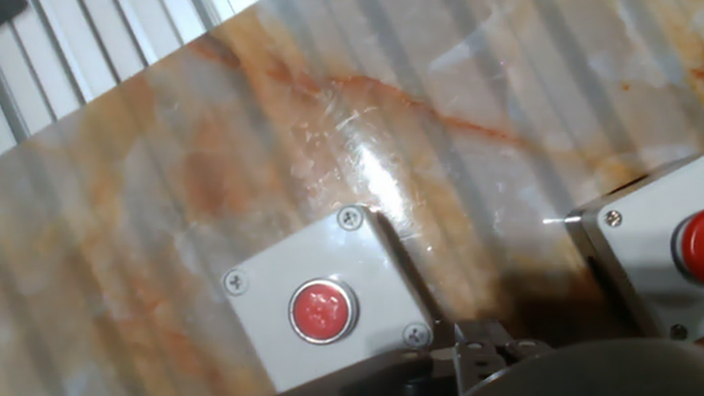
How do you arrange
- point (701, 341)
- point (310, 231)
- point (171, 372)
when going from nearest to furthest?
point (310, 231) → point (701, 341) → point (171, 372)

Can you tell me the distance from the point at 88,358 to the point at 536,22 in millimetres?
332

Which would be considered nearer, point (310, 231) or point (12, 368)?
point (310, 231)

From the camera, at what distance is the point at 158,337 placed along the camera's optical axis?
1.211ft

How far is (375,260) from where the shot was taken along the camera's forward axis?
272 mm

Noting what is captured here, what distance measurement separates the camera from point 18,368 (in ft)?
1.241

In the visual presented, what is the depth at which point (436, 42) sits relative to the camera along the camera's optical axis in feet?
1.181

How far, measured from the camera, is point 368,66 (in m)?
0.364

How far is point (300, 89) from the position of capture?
0.368m

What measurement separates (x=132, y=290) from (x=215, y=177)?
0.084 meters

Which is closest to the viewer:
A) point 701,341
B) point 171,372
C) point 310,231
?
point 310,231

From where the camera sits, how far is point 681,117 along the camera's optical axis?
341 millimetres

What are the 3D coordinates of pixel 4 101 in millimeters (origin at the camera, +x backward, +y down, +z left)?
(-393, -61, 217)

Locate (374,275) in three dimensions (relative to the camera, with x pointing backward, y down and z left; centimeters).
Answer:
(-27.2, 3.5, -1.0)

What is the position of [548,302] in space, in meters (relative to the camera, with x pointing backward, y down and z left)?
(-0.344, 0.059, -0.112)

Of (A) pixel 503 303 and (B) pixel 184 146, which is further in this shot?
(B) pixel 184 146

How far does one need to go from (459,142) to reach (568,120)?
0.209 ft

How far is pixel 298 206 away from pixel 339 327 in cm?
11.8

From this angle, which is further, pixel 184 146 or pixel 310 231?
pixel 184 146

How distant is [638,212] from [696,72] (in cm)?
12.1

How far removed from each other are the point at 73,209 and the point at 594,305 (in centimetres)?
31.3

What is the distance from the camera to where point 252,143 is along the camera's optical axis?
37.0 cm

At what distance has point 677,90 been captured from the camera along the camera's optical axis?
0.342 meters
